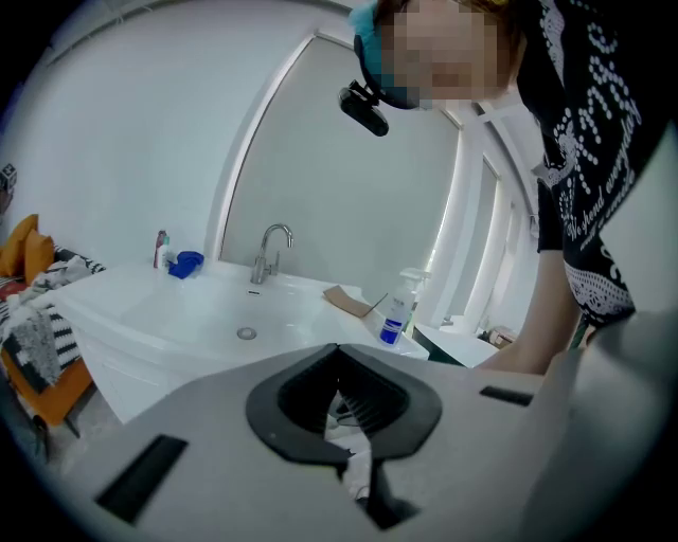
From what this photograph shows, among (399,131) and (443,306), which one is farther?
(443,306)

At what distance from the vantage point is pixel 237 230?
0.731m

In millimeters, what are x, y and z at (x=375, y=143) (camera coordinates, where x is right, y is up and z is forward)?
(250, 809, 854)

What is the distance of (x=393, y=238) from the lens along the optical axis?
108.2 cm

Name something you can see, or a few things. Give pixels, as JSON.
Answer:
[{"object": "sink", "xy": [213, 308]}]

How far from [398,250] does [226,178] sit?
113.8 cm

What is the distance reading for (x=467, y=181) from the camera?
104.7cm

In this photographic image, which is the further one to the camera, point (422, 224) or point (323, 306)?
point (422, 224)

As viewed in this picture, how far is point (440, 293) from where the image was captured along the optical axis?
1170 mm

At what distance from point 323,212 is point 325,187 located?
140 millimetres

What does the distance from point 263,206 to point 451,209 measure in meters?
1.472

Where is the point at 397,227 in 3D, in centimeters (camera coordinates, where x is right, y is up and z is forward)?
(43.4, 29.5, 107.0)

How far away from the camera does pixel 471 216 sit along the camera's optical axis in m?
1.102

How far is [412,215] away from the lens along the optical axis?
3.584 ft

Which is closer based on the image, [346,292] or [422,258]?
[346,292]

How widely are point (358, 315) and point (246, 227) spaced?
698 millimetres

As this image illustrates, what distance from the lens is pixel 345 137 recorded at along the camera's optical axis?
2.583 ft

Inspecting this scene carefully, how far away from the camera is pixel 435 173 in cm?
107.6
